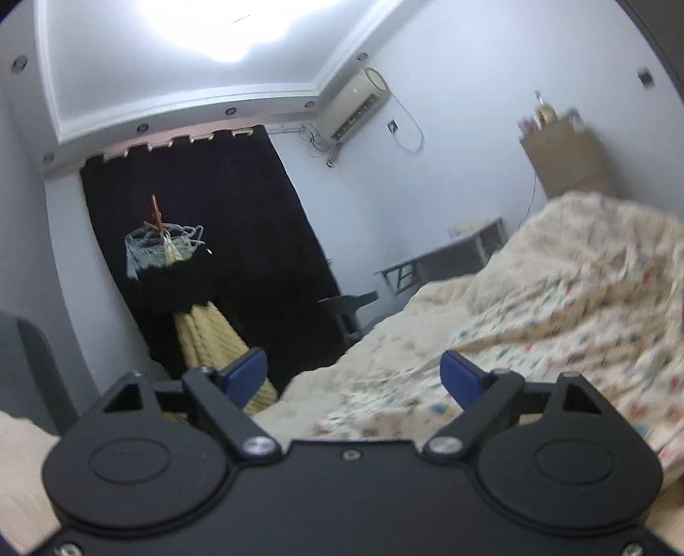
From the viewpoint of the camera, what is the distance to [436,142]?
2.107 m

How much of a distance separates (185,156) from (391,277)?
6.265 ft

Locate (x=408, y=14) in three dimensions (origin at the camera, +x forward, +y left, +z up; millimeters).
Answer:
(1725, -402, 1980)

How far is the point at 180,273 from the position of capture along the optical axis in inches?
55.94

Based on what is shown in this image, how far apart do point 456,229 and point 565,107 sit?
1.169 metres

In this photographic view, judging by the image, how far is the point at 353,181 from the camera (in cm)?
288.7

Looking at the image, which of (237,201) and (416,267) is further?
(416,267)

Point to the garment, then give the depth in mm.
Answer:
(535, 325), 381 mm

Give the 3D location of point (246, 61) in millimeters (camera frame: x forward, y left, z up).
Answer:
(1843, 794, 1620)

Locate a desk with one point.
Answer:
[439, 257]

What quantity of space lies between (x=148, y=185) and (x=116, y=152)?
1.529 ft

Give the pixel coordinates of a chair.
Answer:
(351,307)

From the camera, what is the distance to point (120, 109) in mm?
1551

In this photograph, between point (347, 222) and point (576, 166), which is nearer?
point (576, 166)

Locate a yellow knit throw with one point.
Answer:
[214, 341]

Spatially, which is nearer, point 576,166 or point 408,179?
point 576,166

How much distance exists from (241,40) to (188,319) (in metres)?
1.821

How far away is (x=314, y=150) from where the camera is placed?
285.5 cm

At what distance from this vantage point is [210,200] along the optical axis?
2076mm

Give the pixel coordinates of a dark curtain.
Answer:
(209,236)

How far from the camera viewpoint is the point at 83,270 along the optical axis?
5.304 feet

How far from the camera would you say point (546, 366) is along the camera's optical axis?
301 mm
